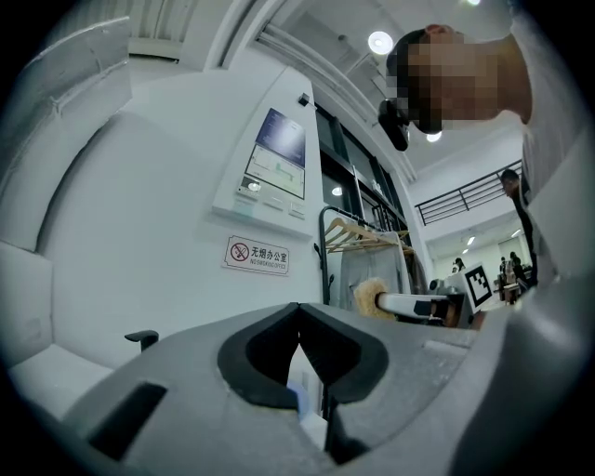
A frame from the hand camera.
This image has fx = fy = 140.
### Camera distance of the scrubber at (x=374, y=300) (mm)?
The distance from the camera to the scrubber at (x=374, y=300) is 177 mm.

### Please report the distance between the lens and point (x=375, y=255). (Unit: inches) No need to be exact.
Point (x=375, y=255) sits 31 in from the camera.

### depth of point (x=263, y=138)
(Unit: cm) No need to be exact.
The distance from the camera to point (x=263, y=138) is 63 cm.

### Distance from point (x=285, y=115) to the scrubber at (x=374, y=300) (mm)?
The scrubber at (x=374, y=300) and point (x=285, y=115) sit about 1193 mm from each other.

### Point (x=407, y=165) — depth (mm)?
Point (x=407, y=165) appears at a camera distance of 3963 mm.

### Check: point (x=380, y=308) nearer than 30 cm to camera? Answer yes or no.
yes

